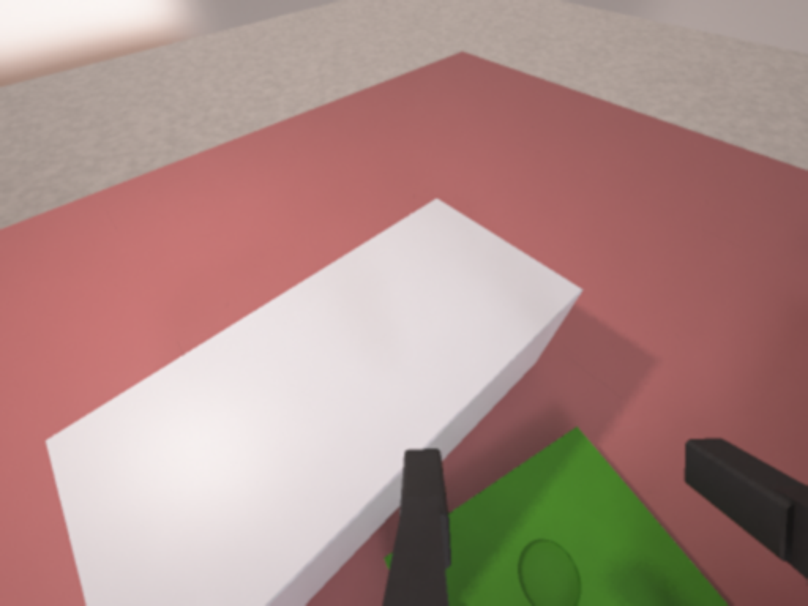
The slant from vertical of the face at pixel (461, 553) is 90 degrees.
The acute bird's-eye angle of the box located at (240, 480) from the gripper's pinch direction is 41 degrees.
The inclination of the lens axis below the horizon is 54 degrees.
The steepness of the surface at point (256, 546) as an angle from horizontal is 0 degrees.
